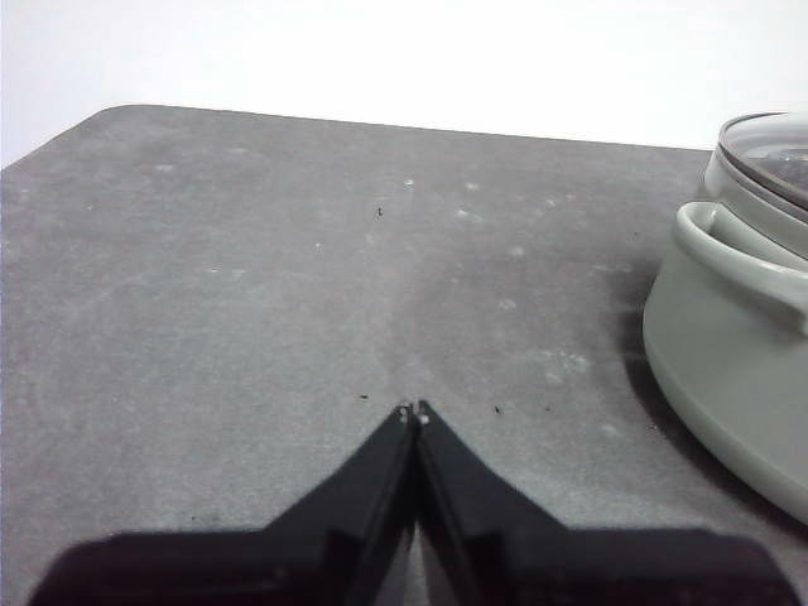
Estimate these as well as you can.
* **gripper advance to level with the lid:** 210 millimetres
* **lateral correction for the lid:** right 192 millimetres
